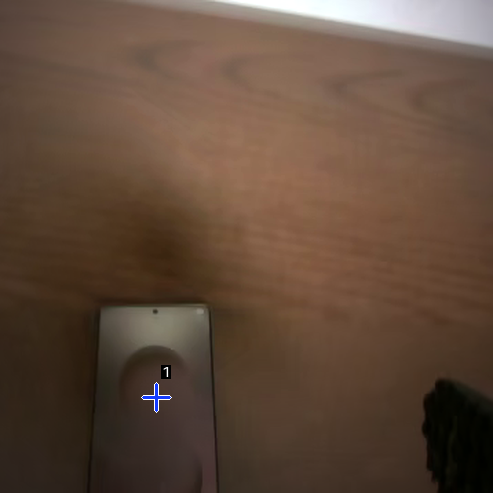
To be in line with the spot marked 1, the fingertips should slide 0.040 m to the left.
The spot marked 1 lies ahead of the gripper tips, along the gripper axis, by 0.145 m.
